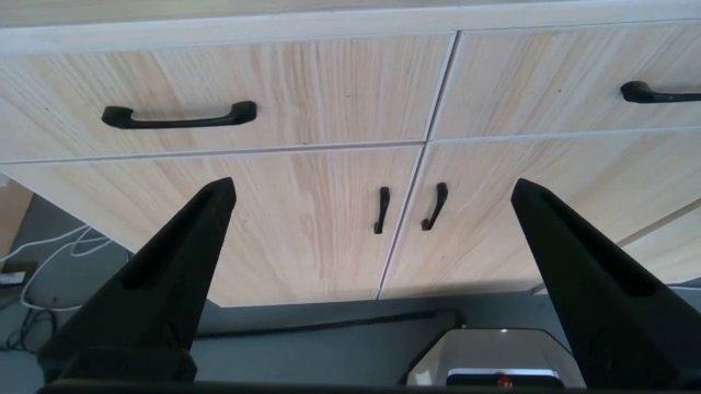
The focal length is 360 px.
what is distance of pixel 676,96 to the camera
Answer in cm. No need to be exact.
~32 cm
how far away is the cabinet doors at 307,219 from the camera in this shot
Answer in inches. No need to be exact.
~21 in
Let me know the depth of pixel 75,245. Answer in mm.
~1083 mm
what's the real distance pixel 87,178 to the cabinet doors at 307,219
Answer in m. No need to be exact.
~0.26 m
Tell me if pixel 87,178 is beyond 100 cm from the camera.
no
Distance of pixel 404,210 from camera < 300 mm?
no
